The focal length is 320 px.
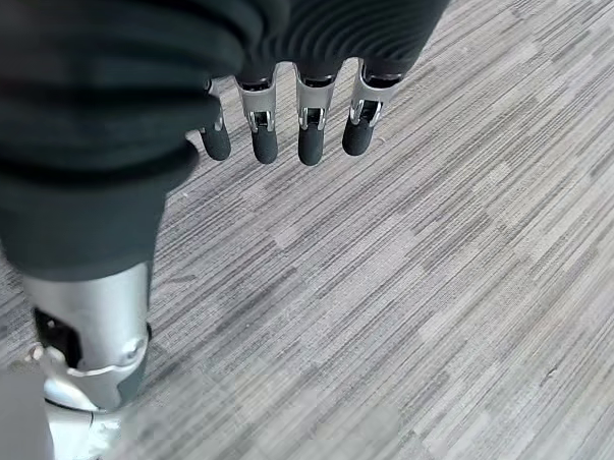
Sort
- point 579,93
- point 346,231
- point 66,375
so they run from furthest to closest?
point 579,93
point 346,231
point 66,375

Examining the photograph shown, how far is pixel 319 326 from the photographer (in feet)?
1.948

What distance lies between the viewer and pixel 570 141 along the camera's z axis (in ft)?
2.724

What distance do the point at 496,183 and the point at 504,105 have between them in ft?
0.625

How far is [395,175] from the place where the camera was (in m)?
0.680

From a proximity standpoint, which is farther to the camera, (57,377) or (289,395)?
(289,395)

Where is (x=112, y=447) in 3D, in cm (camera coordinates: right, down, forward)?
(-30.5, 34.1, 47.0)

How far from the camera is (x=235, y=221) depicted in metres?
0.572

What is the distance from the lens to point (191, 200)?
553mm

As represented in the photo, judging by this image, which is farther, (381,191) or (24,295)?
(381,191)

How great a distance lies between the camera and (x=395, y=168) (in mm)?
682

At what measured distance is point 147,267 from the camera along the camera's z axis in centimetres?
13.6

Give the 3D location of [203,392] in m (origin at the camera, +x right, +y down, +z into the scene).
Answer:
(-0.174, 0.273, 0.518)

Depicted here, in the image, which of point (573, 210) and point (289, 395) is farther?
point (573, 210)

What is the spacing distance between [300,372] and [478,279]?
16.65 inches

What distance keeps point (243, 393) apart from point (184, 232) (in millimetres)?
296

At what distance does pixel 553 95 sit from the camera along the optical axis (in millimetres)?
836

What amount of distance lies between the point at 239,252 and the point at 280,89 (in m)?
0.328

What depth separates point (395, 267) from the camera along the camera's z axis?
2.144 ft

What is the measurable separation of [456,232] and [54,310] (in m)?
0.714

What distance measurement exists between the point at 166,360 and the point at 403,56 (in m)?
0.562

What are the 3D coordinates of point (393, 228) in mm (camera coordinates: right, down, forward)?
(174, -3, 662)

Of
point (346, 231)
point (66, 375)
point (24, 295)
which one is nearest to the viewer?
point (66, 375)
